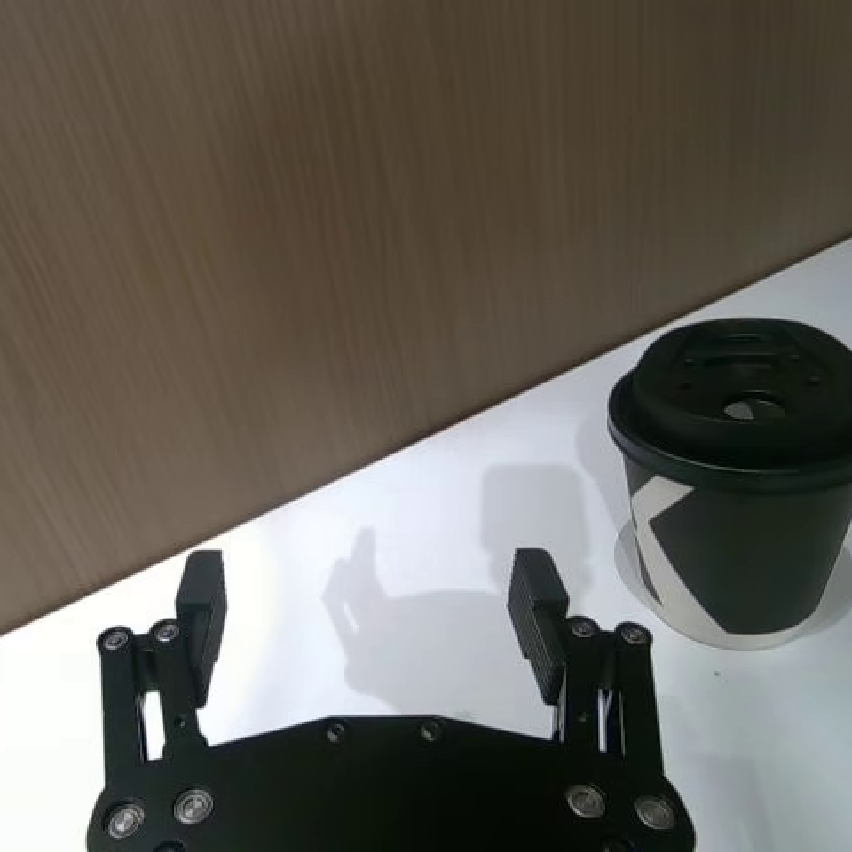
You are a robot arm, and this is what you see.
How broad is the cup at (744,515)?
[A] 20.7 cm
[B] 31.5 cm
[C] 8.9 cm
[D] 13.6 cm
[C] 8.9 cm

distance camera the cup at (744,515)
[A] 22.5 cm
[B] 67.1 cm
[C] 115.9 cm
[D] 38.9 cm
[A] 22.5 cm

